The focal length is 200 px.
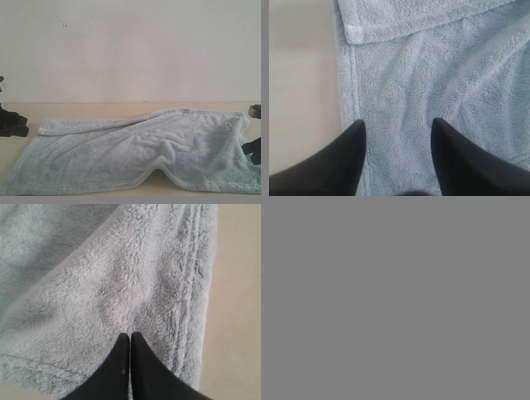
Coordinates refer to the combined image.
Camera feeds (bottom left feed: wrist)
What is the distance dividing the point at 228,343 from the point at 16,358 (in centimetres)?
16.5

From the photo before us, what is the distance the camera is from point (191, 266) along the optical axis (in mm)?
154

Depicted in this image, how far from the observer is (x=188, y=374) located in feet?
0.485

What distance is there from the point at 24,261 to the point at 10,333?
6.0 centimetres

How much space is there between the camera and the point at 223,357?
148 mm

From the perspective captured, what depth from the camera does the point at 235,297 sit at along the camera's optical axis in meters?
0.150

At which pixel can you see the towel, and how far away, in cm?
(102, 277), 15.8 cm

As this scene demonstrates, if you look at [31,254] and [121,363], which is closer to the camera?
[121,363]

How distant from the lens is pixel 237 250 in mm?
153

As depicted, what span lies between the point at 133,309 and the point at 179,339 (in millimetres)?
41

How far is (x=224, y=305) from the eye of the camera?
0.150 metres

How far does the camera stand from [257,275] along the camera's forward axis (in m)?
0.150

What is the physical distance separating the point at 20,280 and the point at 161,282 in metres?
0.117

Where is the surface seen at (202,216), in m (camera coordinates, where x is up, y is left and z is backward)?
(0.059, -0.056, -0.157)

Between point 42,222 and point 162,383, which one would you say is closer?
point 162,383

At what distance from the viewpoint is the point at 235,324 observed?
14.9 centimetres

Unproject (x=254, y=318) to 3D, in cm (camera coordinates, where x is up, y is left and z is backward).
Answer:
(-1.9, -9.1, -14.8)
